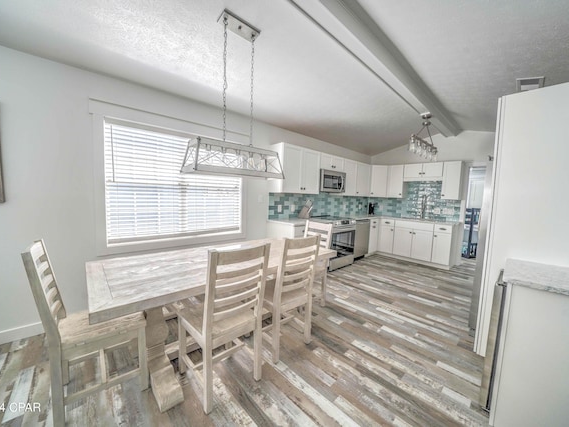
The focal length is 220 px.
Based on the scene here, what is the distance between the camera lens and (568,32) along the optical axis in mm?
1533

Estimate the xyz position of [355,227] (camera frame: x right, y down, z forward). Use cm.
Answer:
(135, 27, 421)

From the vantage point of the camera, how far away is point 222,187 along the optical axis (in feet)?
10.5

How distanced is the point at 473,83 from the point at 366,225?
2743mm

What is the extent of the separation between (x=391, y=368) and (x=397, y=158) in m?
4.60

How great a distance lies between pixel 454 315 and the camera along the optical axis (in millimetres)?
2500

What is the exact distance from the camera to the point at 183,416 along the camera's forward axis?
52.0 inches

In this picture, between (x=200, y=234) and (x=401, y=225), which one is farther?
(x=401, y=225)

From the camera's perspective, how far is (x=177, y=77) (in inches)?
88.9

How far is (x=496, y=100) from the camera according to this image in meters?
2.72

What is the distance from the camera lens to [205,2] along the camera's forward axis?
1.46 meters

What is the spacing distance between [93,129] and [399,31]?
2810mm

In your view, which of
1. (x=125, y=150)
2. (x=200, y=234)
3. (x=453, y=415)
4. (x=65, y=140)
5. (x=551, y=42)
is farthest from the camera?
(x=200, y=234)

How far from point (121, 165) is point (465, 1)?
10.3 feet

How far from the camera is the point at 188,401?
1420mm

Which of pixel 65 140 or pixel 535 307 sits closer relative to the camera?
pixel 535 307

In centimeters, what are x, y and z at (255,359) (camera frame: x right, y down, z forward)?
(-20, 100, 155)

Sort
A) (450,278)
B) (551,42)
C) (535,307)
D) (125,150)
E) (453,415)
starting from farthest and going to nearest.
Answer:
(450,278) > (125,150) > (551,42) > (453,415) > (535,307)

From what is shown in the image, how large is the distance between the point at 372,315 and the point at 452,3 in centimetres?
269

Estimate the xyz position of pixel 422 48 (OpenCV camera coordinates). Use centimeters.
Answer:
(120, -143, 192)

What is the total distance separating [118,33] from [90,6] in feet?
0.72

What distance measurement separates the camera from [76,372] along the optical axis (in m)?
1.65

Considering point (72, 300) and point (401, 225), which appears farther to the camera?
point (401, 225)
